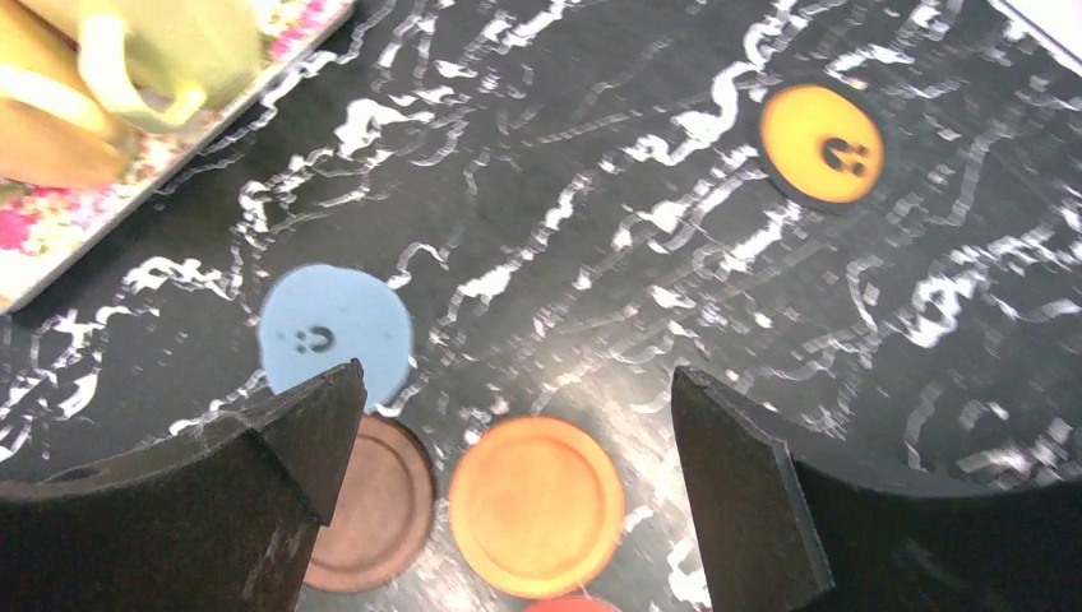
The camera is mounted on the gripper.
Would a person facing the camera need to reach to their right to get the floral tray at (54, 219)? Yes.
Of the two upright gridlines in a rule-of-thirds overlay, which one, left or right, is more distant from the floral tray at (54, 219)? Right.
The grey-blue coaster at (336, 315) would vanish from the frame earliest under a pan in which direction, right or left? Right.
